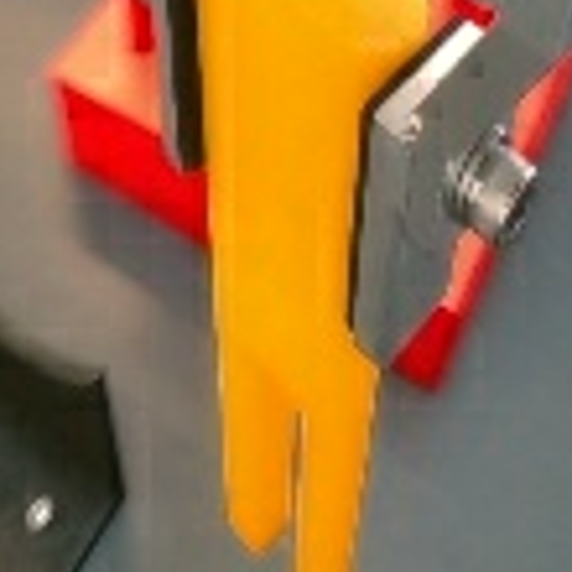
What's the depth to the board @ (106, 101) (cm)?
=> It's roughly 41.8 cm from the lens.
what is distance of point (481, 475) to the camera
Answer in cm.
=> About 38.2 cm.
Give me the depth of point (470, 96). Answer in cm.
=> Roughly 10.9 cm from the viewpoint.
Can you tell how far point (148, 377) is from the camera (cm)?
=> Looks like 39.9 cm.
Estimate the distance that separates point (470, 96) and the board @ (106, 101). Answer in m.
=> My estimate is 0.334 m.
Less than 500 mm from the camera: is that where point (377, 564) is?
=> Yes.
